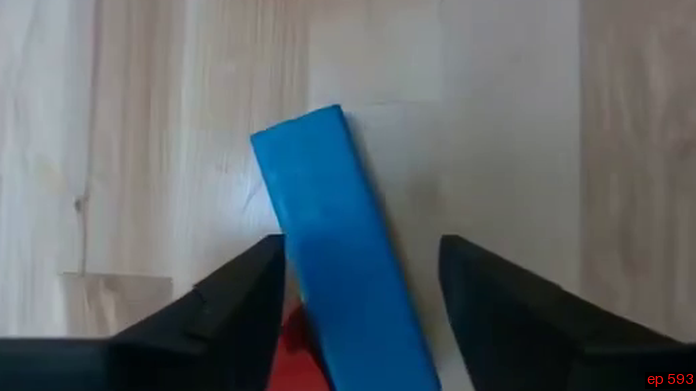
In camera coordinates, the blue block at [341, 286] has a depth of 12.3cm.
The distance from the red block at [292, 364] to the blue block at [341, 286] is 3.0cm.
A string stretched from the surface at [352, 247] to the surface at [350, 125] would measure 4.2cm.
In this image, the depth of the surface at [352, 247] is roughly 12.4cm.
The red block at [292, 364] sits 13.0cm from the camera.
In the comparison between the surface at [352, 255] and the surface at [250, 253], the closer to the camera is the surface at [250, 253].
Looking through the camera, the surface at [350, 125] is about 14.2cm away.
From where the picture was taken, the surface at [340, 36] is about 14.2cm away.
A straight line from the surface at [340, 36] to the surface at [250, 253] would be 8.3cm long.
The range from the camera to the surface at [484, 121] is 14.1cm.
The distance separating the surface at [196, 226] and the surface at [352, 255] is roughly 5.6cm.
